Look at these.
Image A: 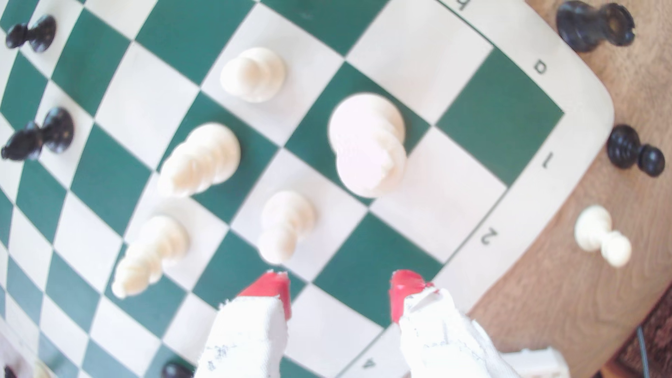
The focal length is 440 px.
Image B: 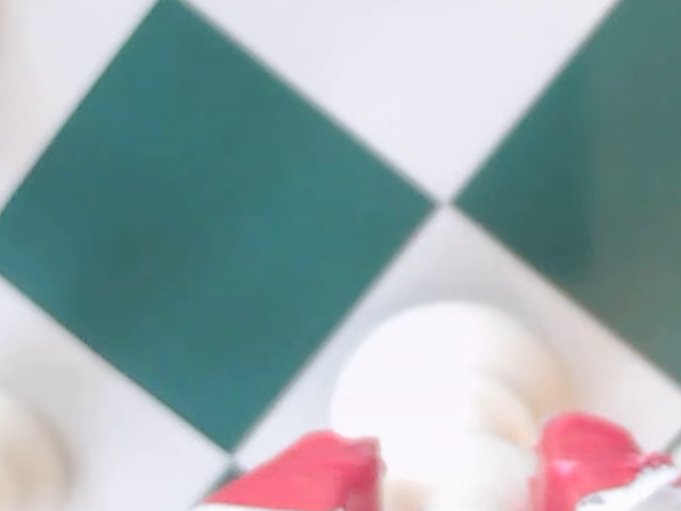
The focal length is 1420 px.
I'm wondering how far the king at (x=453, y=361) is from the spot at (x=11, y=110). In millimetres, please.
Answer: 53
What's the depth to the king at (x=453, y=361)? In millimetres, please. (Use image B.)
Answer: 141
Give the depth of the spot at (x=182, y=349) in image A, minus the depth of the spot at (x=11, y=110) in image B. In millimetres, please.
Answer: 28
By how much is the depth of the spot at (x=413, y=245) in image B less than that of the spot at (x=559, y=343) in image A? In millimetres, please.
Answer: 26
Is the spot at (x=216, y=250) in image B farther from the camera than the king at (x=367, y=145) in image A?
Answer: yes
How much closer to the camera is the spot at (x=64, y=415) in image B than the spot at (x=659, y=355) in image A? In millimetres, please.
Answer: 929
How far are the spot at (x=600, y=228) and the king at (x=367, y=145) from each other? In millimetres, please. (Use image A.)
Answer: 109
